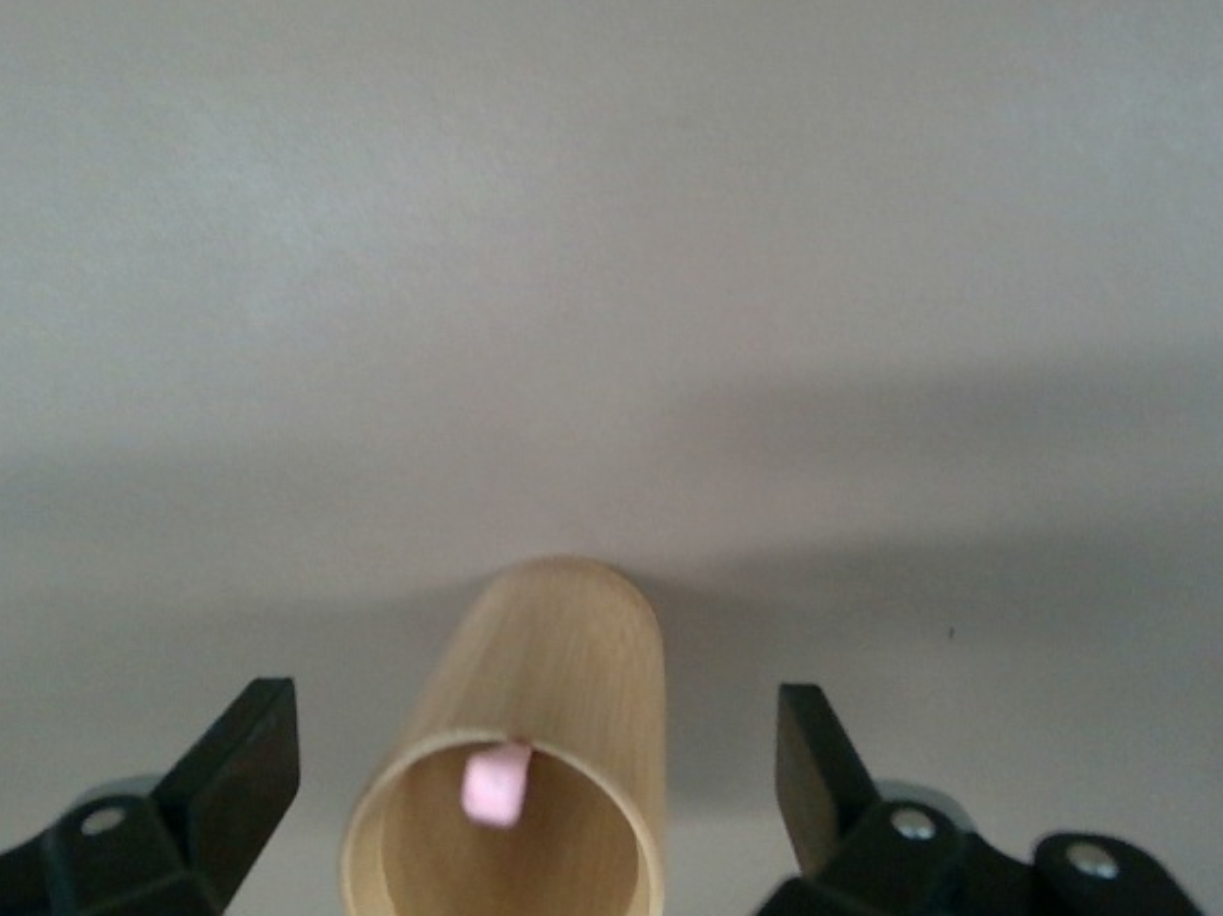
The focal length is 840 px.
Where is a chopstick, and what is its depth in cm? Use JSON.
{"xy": [496, 782], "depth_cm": 19.2}
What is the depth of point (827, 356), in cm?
30.0
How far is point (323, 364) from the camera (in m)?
0.31
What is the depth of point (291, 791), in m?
0.14
